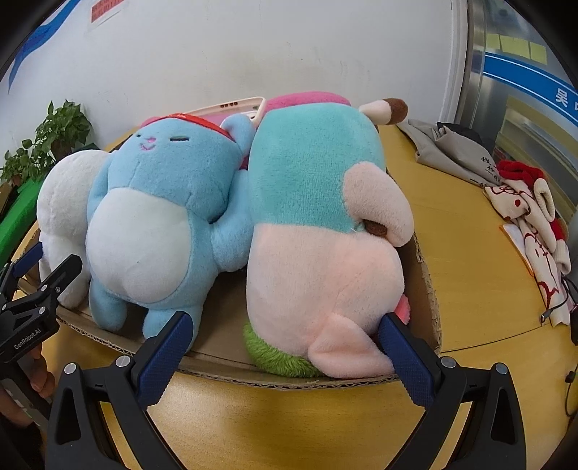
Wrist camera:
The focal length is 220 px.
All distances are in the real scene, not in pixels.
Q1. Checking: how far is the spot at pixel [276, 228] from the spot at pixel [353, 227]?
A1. approximately 3.8 cm

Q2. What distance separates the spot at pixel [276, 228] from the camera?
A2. approximately 11.1 cm

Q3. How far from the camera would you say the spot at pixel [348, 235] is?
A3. approximately 10.1 cm

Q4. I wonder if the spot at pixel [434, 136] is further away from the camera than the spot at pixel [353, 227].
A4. yes

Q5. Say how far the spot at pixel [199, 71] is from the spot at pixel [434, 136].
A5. approximately 79.6 cm

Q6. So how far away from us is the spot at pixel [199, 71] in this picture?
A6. approximately 57.1 cm

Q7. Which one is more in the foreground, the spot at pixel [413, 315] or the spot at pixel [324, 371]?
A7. the spot at pixel [324, 371]

